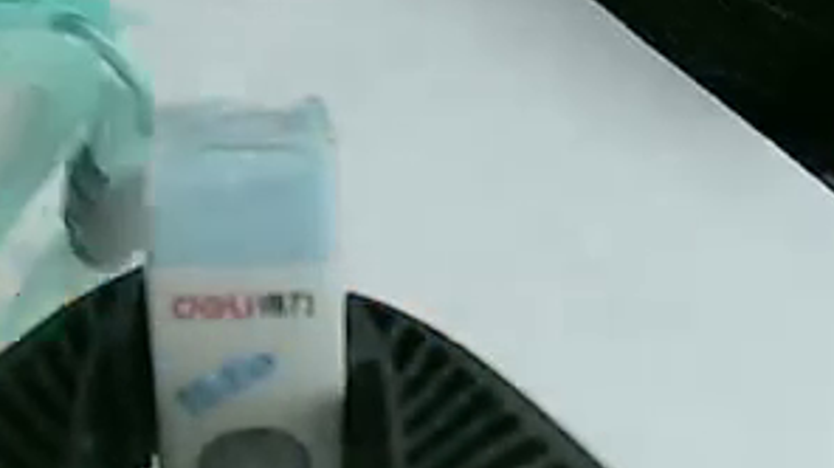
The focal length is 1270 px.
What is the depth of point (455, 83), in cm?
48.3
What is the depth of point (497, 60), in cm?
49.6
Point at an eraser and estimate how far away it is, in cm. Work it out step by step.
Location: (240, 257)
Endpoints: (159, 438), (342, 428)
Apparent span = √((342 − 159)² + (438 − 428)²) = 183 px
True span ≈ 1.8 cm
Depth = focal length × true span / apparent span = 1270 × 1.8 / 183 = 12.5 cm
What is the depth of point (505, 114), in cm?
48.4
